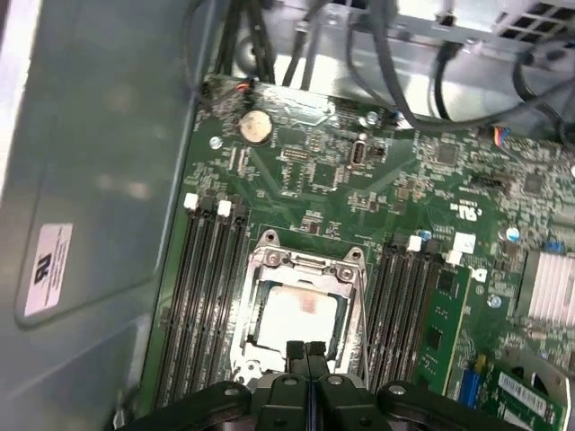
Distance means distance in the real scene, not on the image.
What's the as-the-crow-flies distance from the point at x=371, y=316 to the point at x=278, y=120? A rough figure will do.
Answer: 5 inches
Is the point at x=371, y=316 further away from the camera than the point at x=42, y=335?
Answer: yes
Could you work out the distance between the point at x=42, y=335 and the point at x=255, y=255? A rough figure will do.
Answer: 5 inches
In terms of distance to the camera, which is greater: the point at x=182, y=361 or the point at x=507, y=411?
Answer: the point at x=182, y=361
